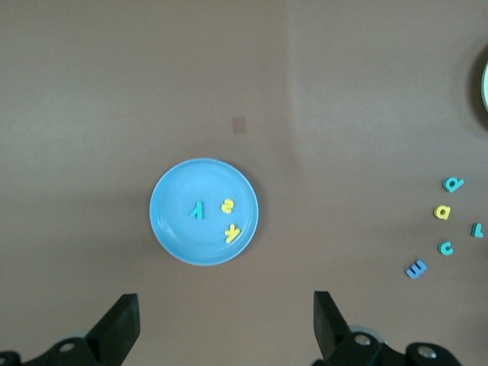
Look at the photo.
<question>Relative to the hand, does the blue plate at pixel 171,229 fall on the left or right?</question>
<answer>Left</answer>
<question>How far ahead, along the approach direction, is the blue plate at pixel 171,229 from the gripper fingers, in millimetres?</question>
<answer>389 millimetres</answer>
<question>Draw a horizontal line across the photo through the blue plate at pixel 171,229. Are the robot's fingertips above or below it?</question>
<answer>Below</answer>
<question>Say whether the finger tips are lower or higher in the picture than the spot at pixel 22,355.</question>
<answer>Higher</answer>
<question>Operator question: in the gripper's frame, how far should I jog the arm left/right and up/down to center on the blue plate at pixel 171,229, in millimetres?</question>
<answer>Left: 131 millimetres, down: 52 millimetres</answer>
